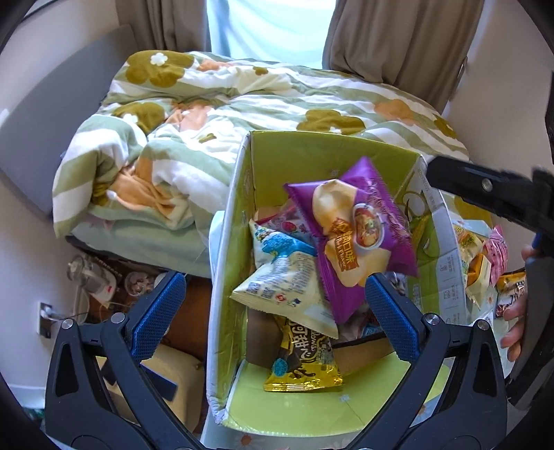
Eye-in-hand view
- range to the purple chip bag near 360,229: 0.18 m
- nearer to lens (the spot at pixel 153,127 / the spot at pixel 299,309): the spot at pixel 299,309
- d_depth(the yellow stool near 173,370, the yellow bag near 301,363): 0.34 m
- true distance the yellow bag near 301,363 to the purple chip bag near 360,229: 0.16 m
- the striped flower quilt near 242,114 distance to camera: 0.74 m
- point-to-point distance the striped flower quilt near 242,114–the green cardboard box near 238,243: 0.67 m
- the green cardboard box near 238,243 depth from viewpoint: 0.22 m
